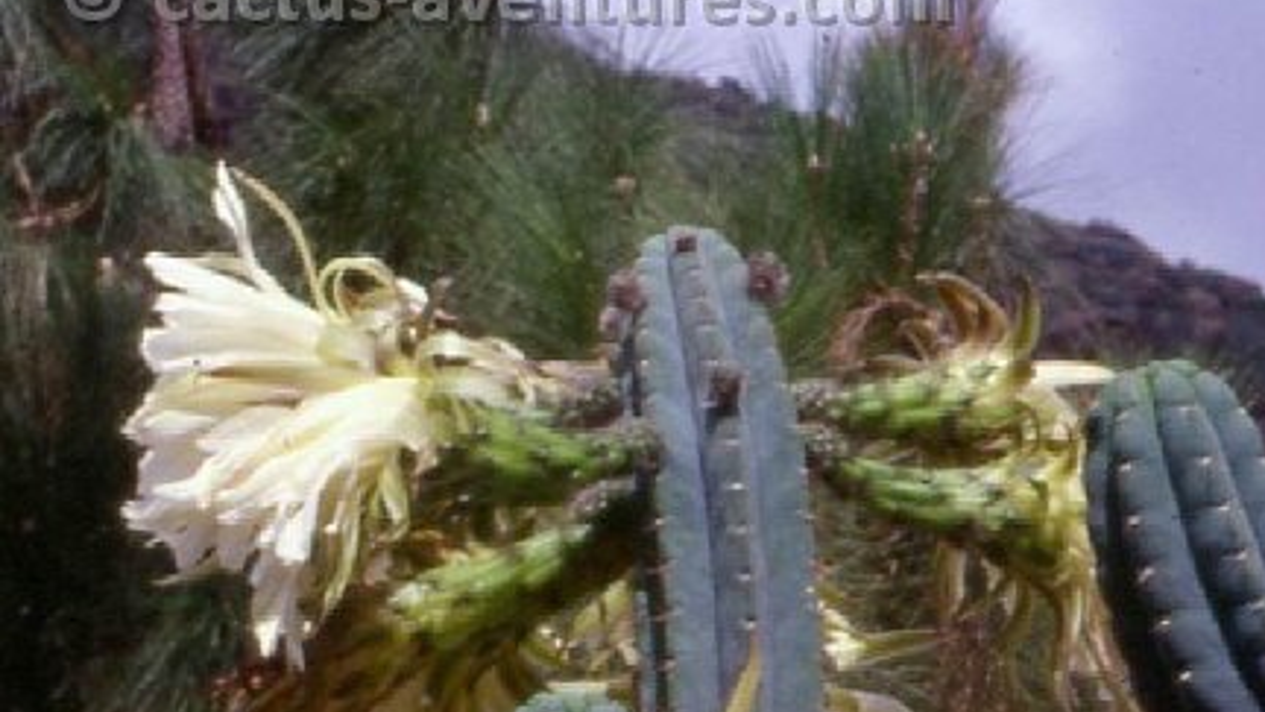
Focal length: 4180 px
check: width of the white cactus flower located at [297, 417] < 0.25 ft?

Nope.

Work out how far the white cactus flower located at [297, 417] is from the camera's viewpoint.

Roughly 5.6 ft.

